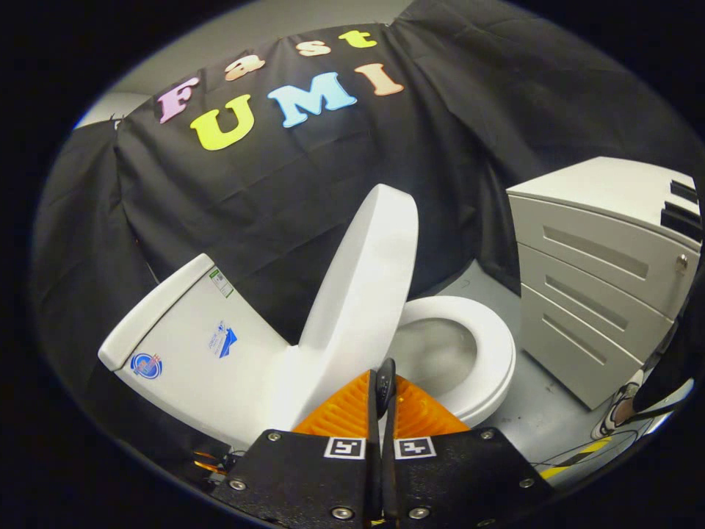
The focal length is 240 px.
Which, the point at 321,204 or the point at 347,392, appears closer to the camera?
the point at 347,392

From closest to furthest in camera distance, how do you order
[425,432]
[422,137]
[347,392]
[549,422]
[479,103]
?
[425,432] → [347,392] → [549,422] → [479,103] → [422,137]

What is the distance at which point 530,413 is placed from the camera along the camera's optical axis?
369 mm

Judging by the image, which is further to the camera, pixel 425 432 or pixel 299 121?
pixel 299 121

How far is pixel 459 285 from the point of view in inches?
42.64

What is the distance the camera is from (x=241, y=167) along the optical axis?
0.881 meters

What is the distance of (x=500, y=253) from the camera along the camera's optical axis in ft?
3.278

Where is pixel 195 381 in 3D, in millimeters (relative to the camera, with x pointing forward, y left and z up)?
(261, 245, -193)

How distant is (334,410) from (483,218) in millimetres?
1159

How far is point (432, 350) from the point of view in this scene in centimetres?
41.5

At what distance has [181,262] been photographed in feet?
2.918

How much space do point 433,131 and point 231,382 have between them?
4.262 feet

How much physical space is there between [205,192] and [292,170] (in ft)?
1.331

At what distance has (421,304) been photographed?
0.452 m

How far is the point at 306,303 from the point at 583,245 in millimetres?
1051

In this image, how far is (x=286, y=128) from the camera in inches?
34.07

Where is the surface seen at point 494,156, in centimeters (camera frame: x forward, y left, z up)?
(76.8, -56.1, 52.5)
